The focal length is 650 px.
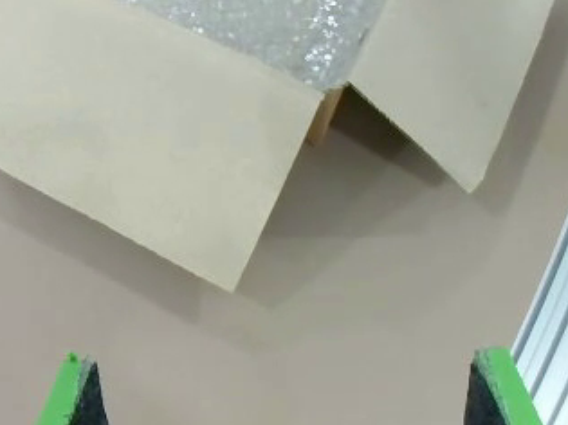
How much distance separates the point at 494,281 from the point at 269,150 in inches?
6.96

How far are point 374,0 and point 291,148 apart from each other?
0.485ft

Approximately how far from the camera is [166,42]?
13.76 inches

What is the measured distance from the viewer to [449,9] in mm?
353

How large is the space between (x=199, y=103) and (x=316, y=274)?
13.2 cm

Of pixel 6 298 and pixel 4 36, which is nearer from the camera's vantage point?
pixel 4 36

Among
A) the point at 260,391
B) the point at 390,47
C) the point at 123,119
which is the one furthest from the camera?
the point at 260,391

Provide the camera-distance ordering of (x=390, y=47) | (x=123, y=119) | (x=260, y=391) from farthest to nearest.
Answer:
1. (x=260, y=391)
2. (x=123, y=119)
3. (x=390, y=47)

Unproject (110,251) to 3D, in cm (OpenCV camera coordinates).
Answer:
(-11.1, 2.5, 41.0)

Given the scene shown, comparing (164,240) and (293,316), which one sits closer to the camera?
(164,240)

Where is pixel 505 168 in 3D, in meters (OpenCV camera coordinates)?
(0.150, -0.029, 0.425)

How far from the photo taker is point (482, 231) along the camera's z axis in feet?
1.371

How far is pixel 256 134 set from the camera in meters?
0.352

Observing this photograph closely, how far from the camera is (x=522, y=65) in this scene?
392 mm

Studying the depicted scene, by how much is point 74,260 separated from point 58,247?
14 mm

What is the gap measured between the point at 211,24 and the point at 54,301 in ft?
0.693

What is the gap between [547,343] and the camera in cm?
54.5

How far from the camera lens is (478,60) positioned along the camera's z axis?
1.212 ft

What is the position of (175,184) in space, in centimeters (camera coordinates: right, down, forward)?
(-6.1, -1.6, 36.7)

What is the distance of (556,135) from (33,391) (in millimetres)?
394

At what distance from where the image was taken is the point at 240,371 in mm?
399

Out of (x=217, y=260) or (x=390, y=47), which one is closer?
(x=390, y=47)

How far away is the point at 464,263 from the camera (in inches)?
16.30
